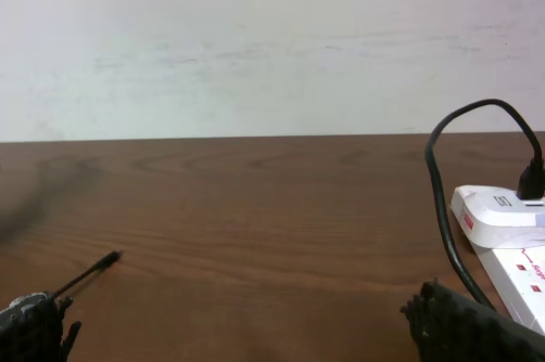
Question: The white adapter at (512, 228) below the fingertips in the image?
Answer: no

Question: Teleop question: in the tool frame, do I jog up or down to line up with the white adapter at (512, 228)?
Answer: down

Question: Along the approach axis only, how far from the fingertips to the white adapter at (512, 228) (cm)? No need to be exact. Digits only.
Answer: 18

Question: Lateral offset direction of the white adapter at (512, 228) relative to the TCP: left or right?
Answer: right

